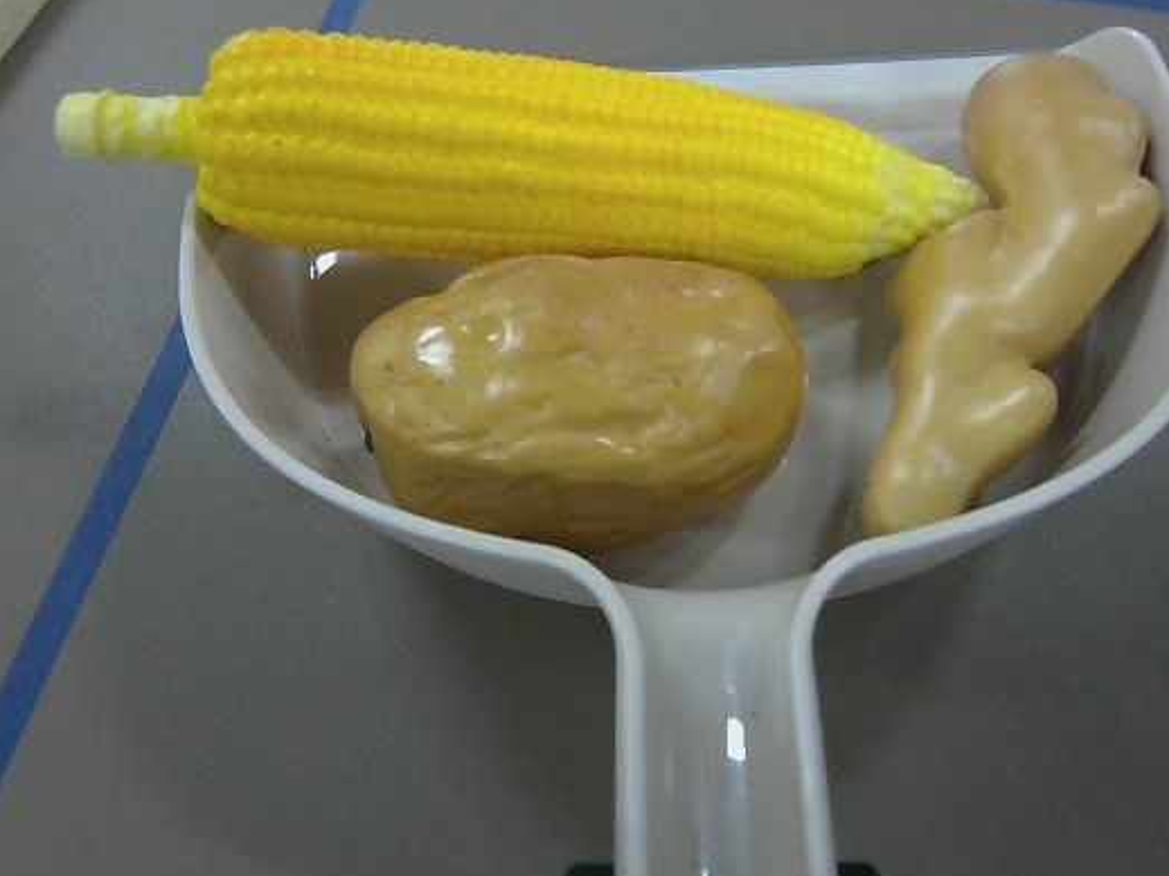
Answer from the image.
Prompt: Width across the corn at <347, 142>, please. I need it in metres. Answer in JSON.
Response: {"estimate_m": 0.041}

